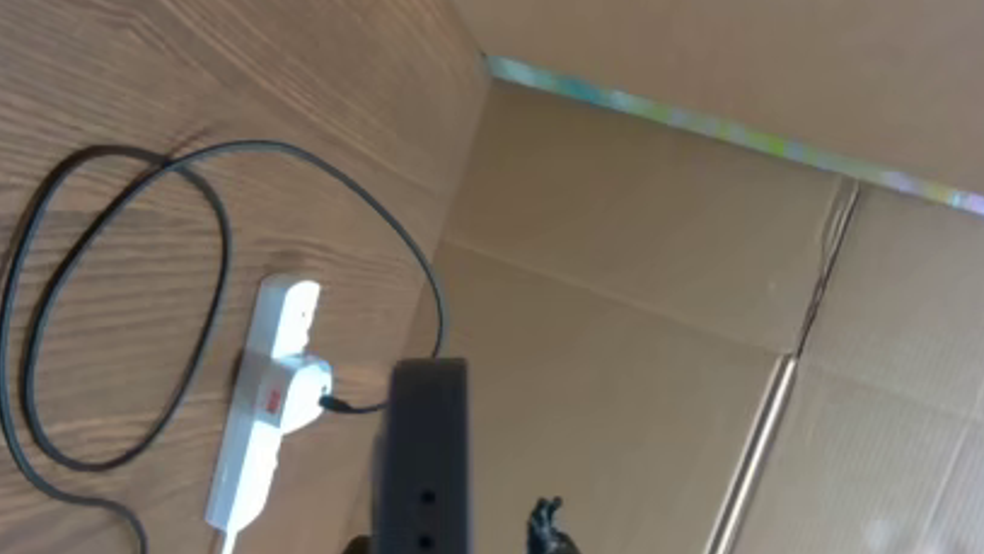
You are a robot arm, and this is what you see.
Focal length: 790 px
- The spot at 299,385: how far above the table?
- 4.9 cm
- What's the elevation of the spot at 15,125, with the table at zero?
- 0.0 cm
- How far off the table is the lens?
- 25.7 cm
